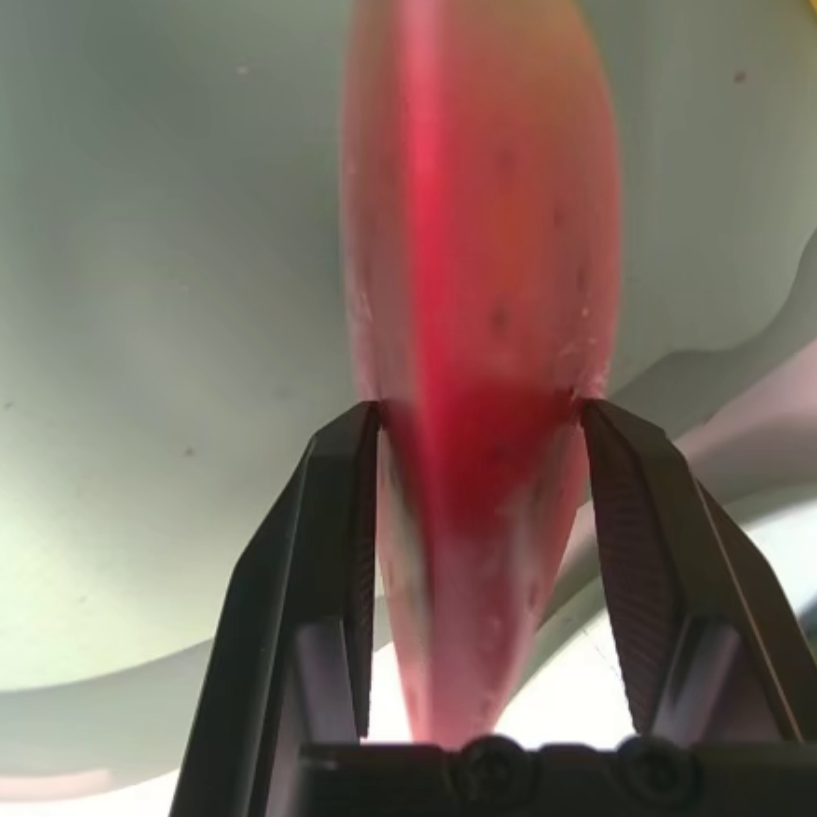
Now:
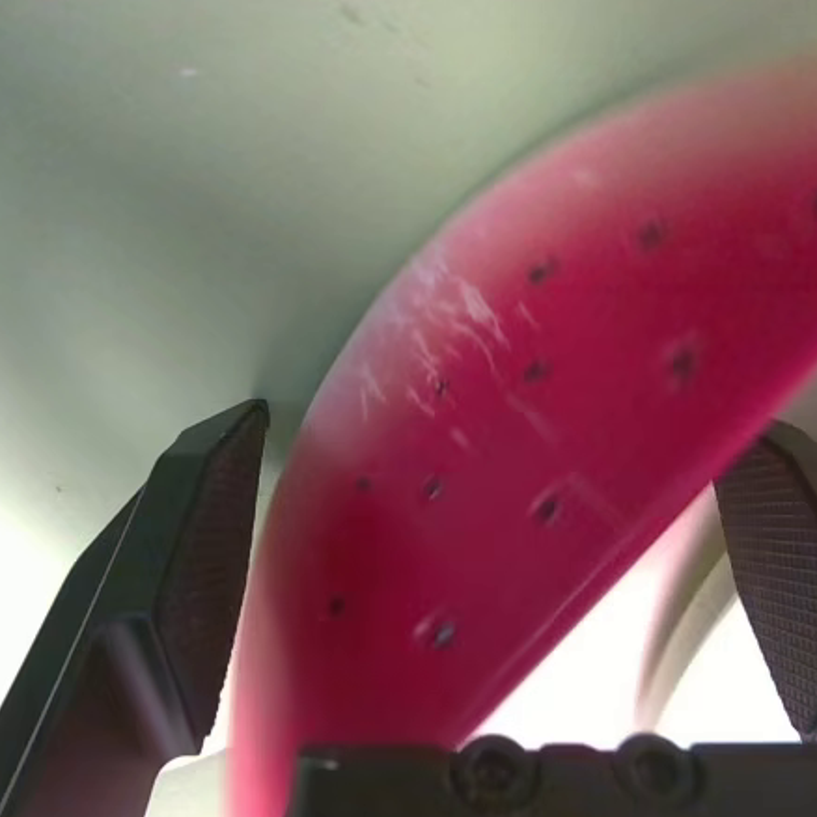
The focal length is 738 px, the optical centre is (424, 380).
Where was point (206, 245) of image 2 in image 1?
[207, 224]
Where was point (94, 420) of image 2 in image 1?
[59, 353]
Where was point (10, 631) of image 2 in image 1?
out of view
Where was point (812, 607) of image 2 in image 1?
on the gripper
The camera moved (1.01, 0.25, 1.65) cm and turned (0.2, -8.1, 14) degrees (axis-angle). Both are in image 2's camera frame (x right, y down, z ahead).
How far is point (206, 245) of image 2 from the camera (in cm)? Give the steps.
Match in image 1: (207, 224)
Lens distortion: small
Without the rotation = (207, 224) rotated by (-0.2, 8.1, -14) degrees = (286, 275)
Disparity in x = 286 - 206 = 80 px
Pixels from centre = 286 - 424 = -138 px
Depth = (focal length × move right - pixels from centre × move ahead) / disparity = (738 × 1.01 - (-138) × 1.65) / 80 = (745.38 - (-227.7)) / 80 = 973.08 / 80 = 12.2 cm
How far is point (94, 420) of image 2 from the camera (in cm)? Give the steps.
Match in image 1: (59, 353)
Lens distortion: small
Without the rotation = (59, 353) rotated by (-0.2, 8.1, -14) degrees = (184, 429)
Disparity in x = 184 - 94 = 90 px
Pixels from centre = 184 - 424 = -240 px
Depth = (focal length × move right - pixels from centre × move ahead) / disparity = (738 × 1.01 - (-240) × 1.65) / 90 = (745.38 - (-396)) / 90 = 1141.38 / 90 = 12.7 cm
